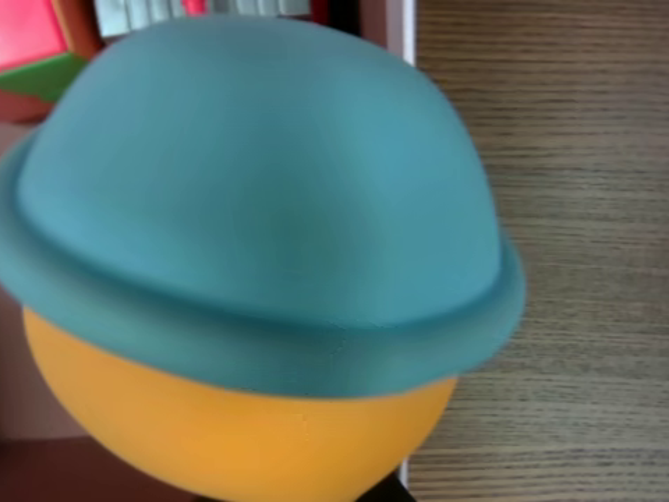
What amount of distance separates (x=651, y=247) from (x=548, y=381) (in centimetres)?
6.7

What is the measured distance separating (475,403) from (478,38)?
0.464 feet

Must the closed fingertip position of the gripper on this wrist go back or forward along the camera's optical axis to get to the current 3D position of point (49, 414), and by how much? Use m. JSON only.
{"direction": "forward", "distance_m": 0.080}

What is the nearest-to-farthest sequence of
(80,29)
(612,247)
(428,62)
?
(80,29)
(428,62)
(612,247)

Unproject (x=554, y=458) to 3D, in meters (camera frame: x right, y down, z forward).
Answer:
(0.095, 0.090, 0.200)

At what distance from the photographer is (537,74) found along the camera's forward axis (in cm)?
16.5

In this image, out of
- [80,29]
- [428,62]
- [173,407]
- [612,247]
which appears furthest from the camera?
[612,247]

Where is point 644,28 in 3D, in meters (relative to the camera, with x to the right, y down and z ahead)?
(0.110, -0.079, 0.165)

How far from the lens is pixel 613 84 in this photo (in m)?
0.17

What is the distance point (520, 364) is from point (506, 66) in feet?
0.38

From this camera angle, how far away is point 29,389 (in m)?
0.17

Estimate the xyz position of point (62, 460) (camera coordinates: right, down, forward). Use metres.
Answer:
(-0.106, 0.082, 0.169)

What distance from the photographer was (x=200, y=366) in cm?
4.9

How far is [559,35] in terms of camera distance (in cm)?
16.3

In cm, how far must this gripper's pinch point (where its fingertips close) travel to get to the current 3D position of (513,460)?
14.4

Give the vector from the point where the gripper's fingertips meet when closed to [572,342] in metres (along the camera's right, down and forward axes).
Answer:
(0.102, 0.003, 0.094)

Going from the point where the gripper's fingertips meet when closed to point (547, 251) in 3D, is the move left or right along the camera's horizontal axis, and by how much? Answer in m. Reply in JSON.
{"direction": "right", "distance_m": 0.088}

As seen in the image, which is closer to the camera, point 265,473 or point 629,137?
point 265,473

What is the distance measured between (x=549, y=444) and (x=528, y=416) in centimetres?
1.8

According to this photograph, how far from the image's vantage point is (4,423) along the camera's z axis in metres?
0.17

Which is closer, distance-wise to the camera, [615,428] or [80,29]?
[80,29]

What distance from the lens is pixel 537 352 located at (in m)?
0.19

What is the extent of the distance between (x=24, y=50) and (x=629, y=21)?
0.19 metres

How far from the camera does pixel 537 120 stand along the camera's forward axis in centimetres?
16.8

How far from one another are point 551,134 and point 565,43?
0.03 meters

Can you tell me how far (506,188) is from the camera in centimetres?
17.3

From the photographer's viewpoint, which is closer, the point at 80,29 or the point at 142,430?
the point at 142,430
